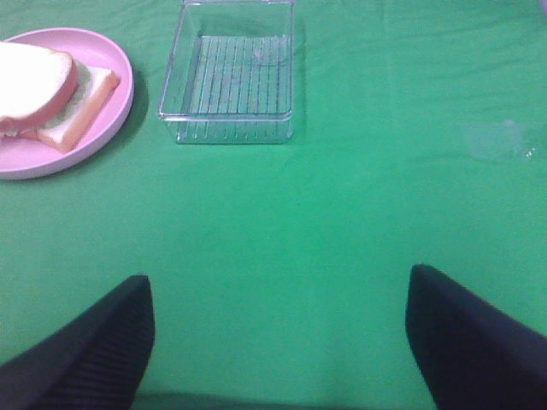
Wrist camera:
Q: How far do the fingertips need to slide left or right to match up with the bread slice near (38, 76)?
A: left by 23.0 centimeters
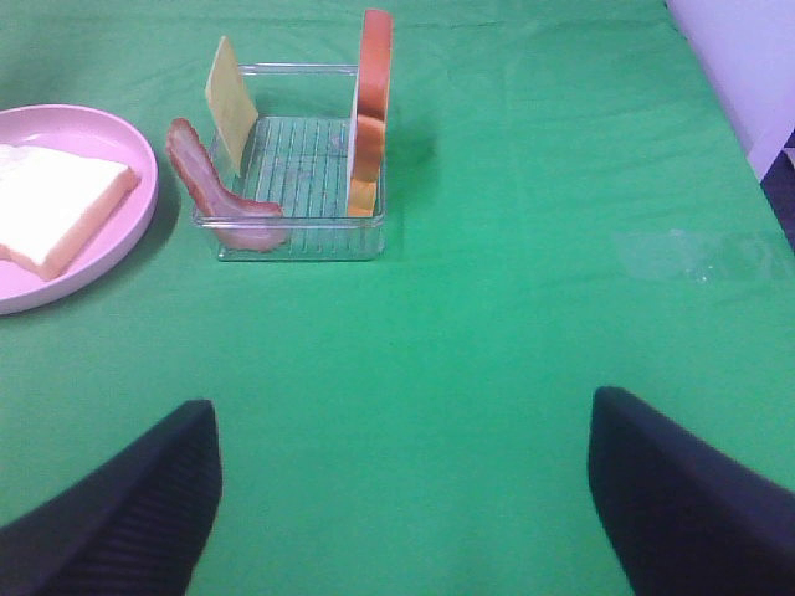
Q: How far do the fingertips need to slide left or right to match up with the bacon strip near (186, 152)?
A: left by 13.5 centimeters
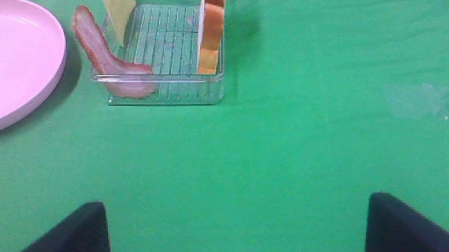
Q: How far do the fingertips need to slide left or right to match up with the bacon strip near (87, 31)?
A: left by 13.4 centimeters
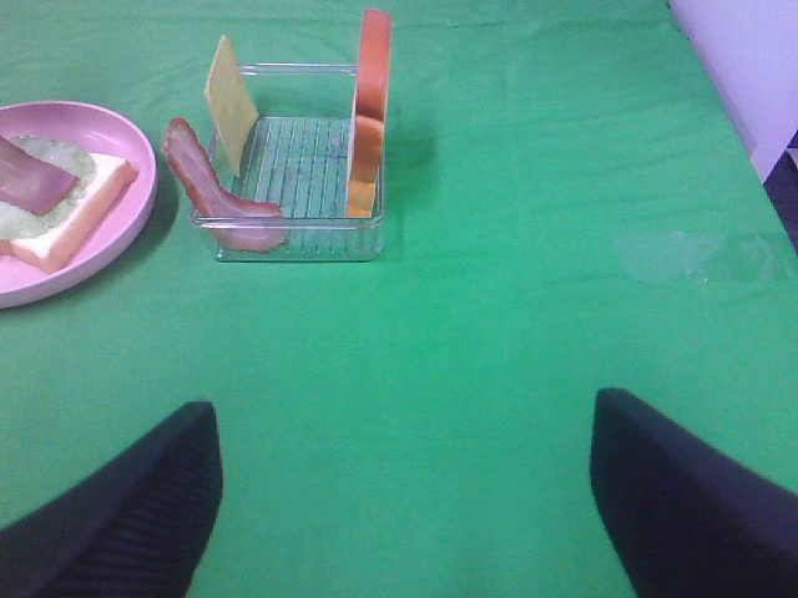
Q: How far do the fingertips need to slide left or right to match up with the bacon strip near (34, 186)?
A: left by 26.1 centimeters
